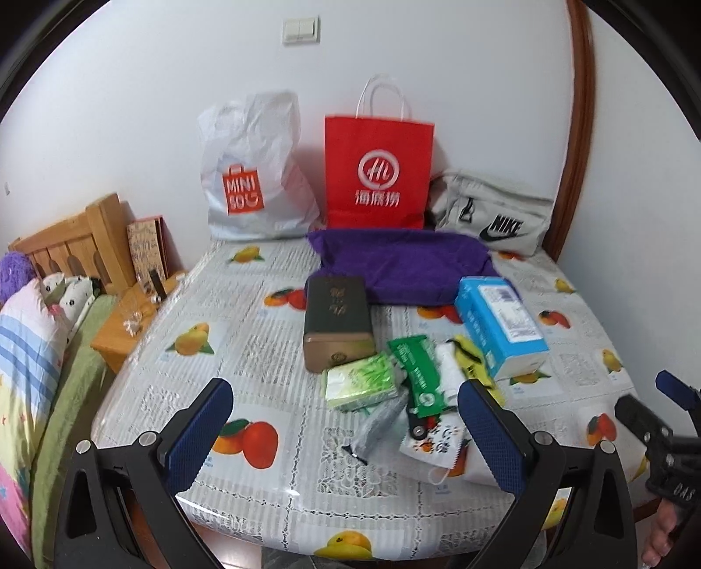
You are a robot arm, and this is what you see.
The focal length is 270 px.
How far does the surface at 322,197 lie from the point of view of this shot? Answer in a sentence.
The camera is 66 centimetres from the surface at 322,197.
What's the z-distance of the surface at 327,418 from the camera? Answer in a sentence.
The camera is 28 centimetres from the surface at 327,418.
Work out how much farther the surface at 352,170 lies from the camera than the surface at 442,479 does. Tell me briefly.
30 centimetres more distance.
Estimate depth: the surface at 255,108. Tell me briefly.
38 centimetres, roughly.
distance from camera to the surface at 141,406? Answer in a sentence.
It's roughly 26 centimetres from the lens.
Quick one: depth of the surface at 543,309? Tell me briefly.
Somewhere near 43 centimetres.
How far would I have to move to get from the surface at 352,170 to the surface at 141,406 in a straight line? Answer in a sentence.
It comes to 57 centimetres.
